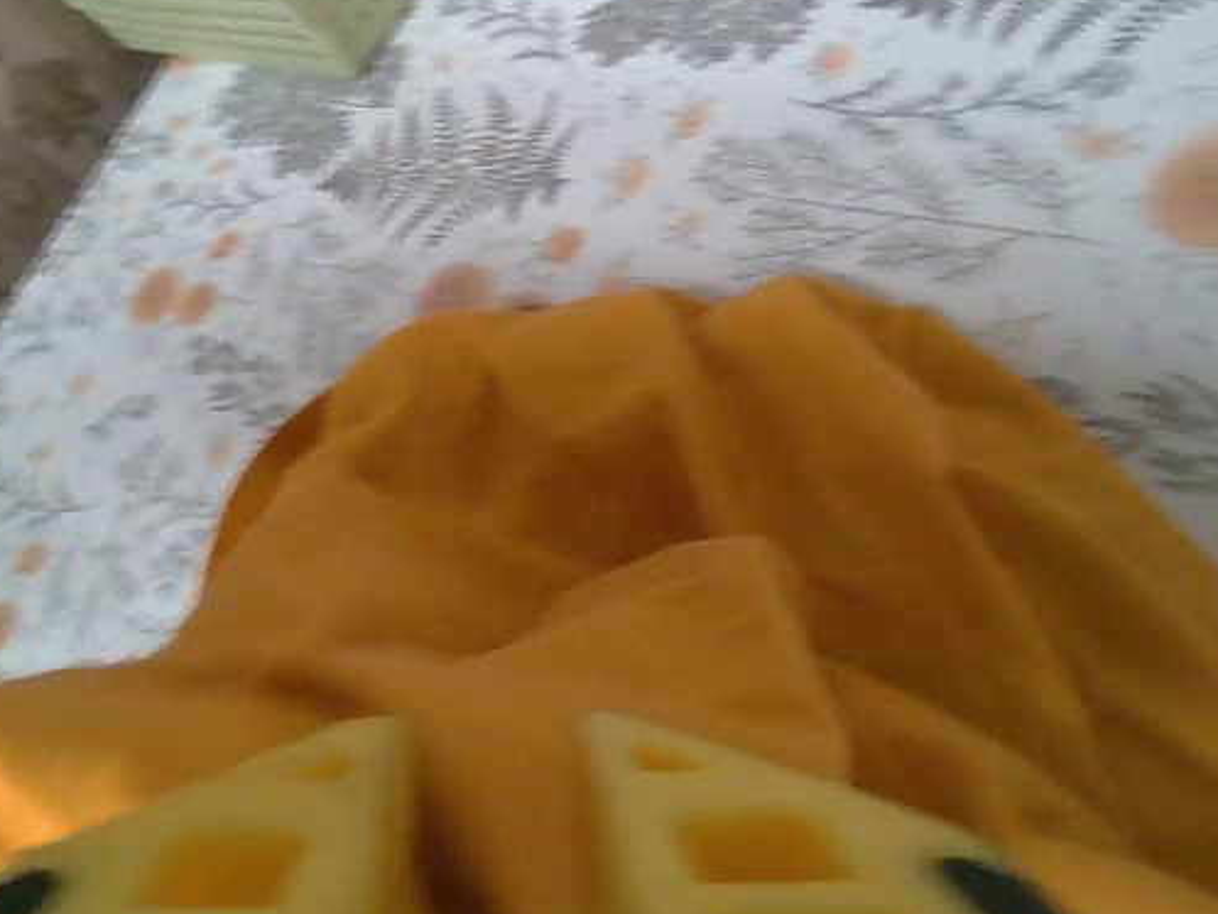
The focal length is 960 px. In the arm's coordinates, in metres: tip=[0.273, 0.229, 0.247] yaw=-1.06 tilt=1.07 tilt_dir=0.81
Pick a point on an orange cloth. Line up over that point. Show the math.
Orange cloth: at (807, 552)
Where the gripper would land: (884, 895)
Error right in the image ~ 0.005 m (measured parallel to the ground, though from here the point appears left of the landing spot)
Error up in the image ~ 0.087 m
Image right, in the arm's axes = (cos(yaw), sin(yaw)) = (cos(-1.06), sin(-1.06)) = (0.489, -0.872)
Image up, in the arm's axes = (-sin(yaw), cos(yaw)) = (0.872, 0.489)
Move = error right * image right + error up * image up = 0.005 * (0.489, -0.872) + 0.087 * (0.872, 0.489) = (0.078, 0.038) m
New position = tip + move = (0.273, 0.229) + (0.078, 0.038) = (0.351, 0.267) m
Distance to move = sqrt(0.078**2 + 0.038**2) = 0.087 m
Lined up already (within 0.02 m)? 0.087 >= 0.02, so no
